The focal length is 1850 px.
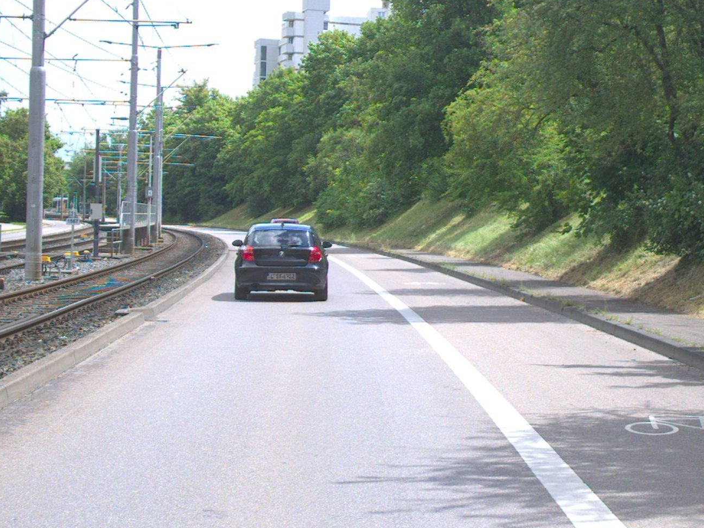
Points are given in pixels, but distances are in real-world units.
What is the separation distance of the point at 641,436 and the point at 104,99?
60.6 metres

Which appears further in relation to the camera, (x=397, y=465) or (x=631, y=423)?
(x=631, y=423)

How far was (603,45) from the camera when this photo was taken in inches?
1168

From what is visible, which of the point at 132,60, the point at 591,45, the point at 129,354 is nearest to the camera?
the point at 129,354

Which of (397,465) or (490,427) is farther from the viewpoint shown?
(490,427)

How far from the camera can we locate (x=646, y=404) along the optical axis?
50.7 ft

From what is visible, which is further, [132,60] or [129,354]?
[132,60]

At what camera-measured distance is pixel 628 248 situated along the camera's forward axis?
39.4 metres

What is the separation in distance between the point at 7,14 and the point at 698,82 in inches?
696

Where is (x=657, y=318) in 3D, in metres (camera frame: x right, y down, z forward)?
(4.29, 0.76, 25.94)

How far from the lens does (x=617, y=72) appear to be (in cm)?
3340

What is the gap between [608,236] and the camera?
148 feet

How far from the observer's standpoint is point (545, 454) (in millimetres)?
12262

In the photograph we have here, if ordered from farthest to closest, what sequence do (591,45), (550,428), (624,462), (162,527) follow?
(591,45) > (550,428) > (624,462) > (162,527)

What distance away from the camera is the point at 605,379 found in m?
17.9

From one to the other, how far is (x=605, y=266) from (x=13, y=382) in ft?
80.8

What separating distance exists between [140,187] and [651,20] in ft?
148

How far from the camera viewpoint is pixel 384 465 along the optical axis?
11.7m

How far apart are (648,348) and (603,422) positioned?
789cm

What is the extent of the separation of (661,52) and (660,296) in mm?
4107

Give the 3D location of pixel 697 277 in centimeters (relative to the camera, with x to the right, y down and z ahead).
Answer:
(573, 23, 3064)

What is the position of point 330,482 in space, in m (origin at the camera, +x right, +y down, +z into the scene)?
(-0.13, 1.28, 10.94)

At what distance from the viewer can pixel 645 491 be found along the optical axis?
10.6 meters
